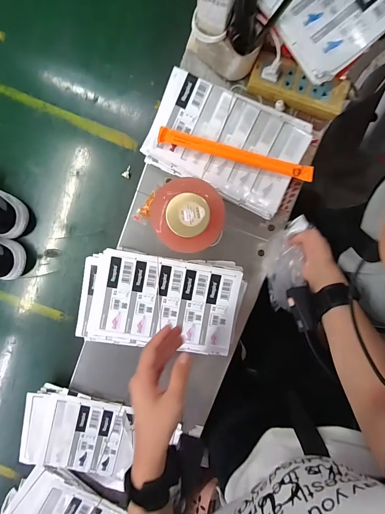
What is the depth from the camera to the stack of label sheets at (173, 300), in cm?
53.7
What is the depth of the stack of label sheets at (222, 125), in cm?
50.0
